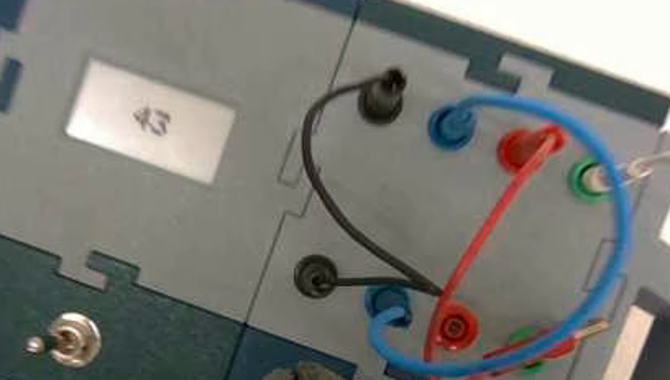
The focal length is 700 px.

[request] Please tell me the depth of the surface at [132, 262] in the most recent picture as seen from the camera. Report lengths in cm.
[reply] 21.1 centimetres
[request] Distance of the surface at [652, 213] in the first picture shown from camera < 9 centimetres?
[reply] no
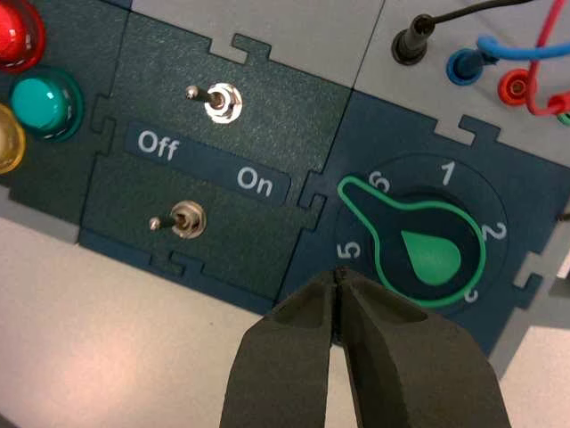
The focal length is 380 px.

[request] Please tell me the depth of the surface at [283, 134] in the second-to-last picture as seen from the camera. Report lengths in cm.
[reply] 21.6 centimetres
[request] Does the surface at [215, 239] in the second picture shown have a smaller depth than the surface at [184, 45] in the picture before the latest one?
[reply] yes
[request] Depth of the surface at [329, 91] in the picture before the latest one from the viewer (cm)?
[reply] 21.8 centimetres
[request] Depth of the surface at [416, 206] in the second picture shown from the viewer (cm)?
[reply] 13.5 centimetres
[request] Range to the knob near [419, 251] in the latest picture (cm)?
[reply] 13.8 centimetres
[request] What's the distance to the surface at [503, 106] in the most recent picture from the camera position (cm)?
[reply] 14.3 centimetres
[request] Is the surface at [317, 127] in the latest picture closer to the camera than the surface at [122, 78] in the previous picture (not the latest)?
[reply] yes
